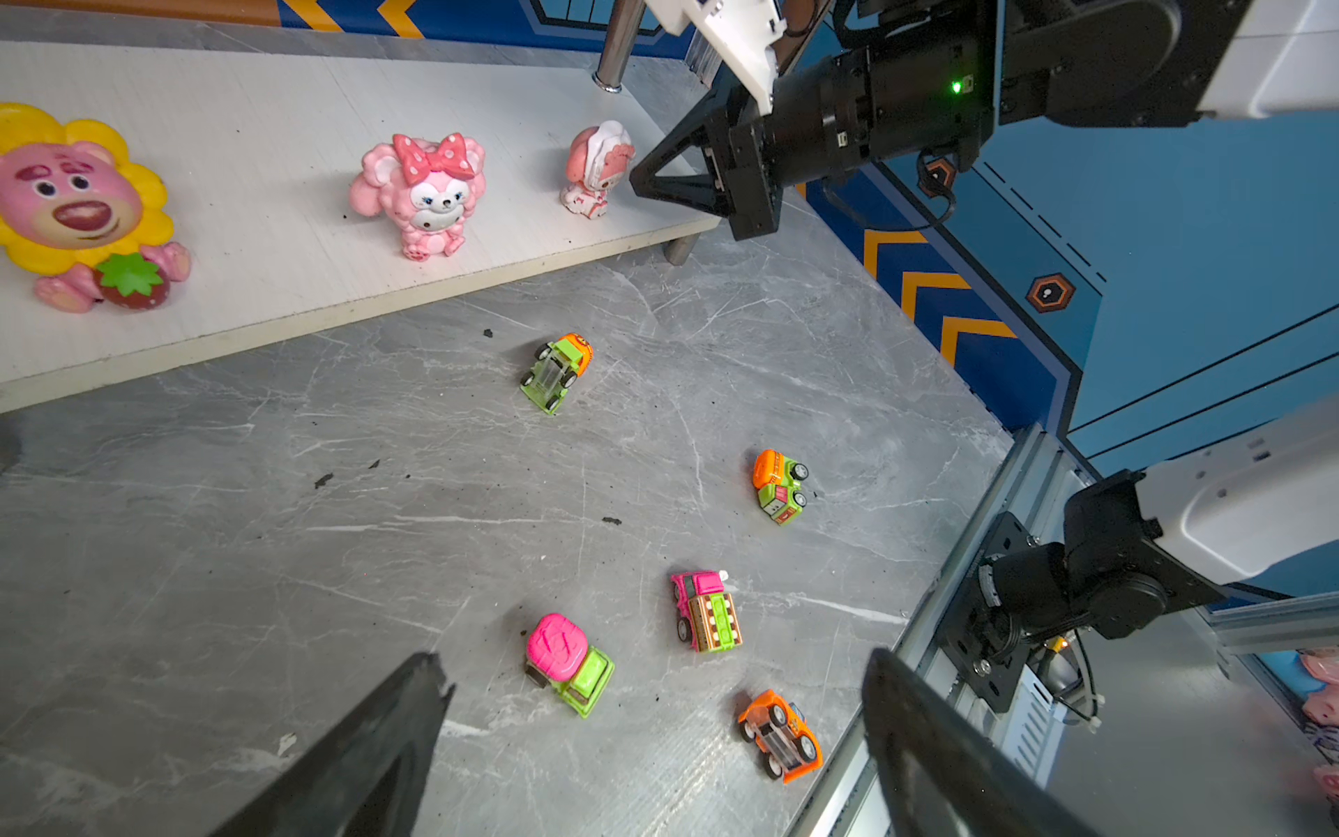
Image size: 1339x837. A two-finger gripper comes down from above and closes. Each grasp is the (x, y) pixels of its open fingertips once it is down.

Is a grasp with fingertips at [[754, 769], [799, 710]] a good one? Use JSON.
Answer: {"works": true}

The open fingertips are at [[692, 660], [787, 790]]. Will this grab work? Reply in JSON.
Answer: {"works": false, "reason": "slips"}

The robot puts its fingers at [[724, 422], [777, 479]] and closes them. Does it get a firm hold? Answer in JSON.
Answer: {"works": false, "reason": "finger_hits_object"}

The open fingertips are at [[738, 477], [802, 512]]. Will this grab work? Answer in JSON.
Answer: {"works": true}

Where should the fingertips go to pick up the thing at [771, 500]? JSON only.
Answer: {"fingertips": [[727, 462], [813, 515]]}

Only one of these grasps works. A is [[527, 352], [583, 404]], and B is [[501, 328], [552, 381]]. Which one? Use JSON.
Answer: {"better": "A", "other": "finger_hits_object"}

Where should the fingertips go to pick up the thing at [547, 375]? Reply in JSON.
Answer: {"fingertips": [[529, 352], [584, 402]]}

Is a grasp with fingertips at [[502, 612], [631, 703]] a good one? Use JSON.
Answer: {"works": true}

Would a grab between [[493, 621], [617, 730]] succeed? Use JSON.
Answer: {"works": true}

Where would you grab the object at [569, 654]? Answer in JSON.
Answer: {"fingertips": [[537, 711], [587, 624]]}

